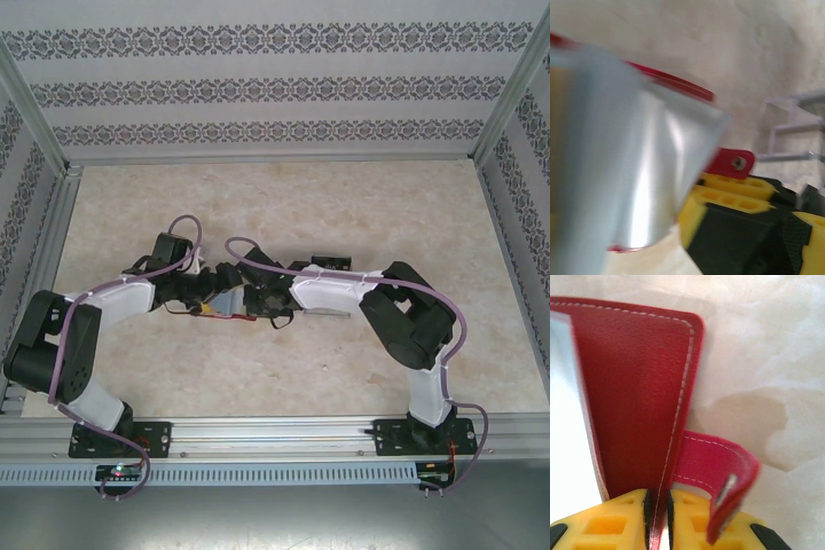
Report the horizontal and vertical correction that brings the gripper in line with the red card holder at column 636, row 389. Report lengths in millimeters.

Move 9mm left and 44mm up to align with the red card holder at column 636, row 389.

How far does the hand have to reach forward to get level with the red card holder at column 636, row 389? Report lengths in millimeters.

I'd say 13mm.

